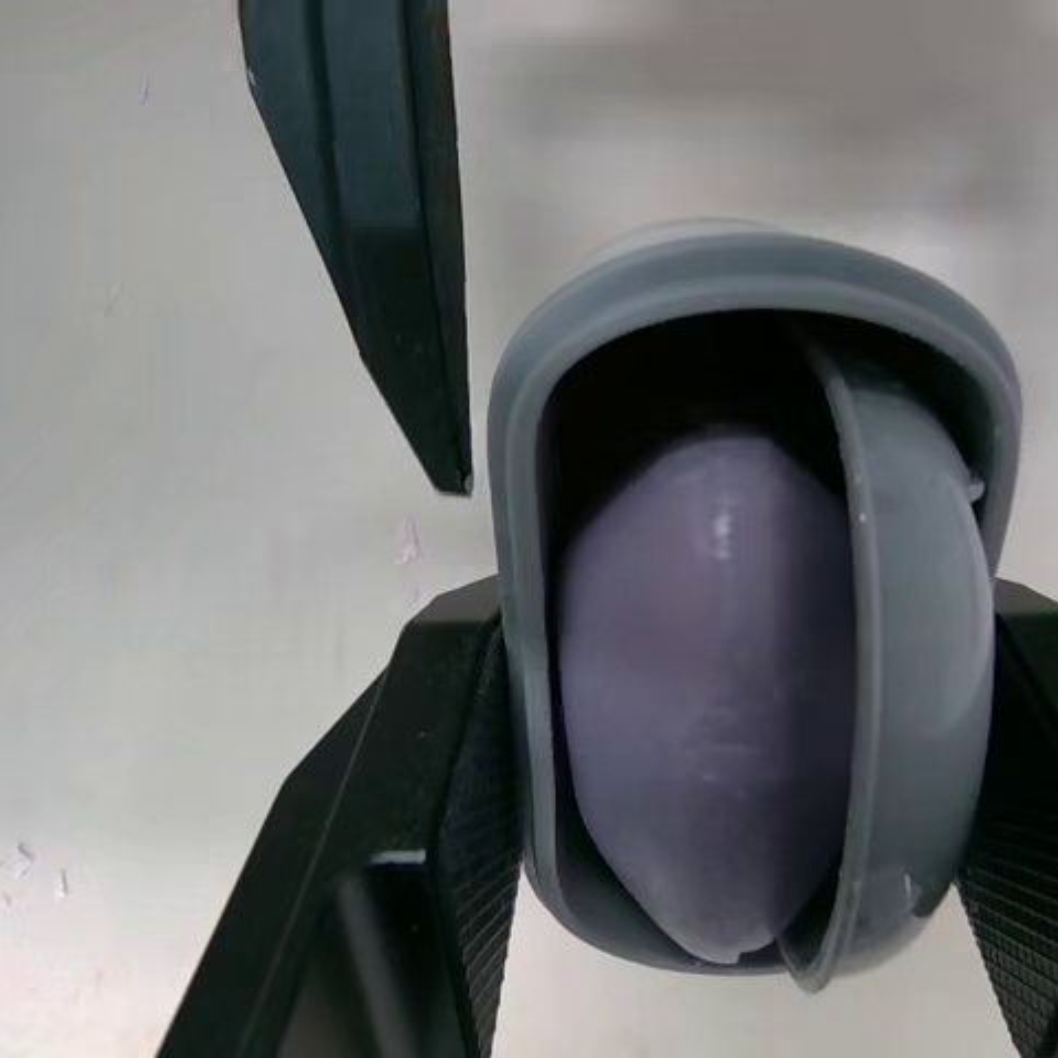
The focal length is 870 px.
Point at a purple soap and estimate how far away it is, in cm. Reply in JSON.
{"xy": [708, 583], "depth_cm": 5.9}
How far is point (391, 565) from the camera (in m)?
0.129
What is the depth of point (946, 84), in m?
0.127
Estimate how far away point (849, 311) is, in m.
0.062
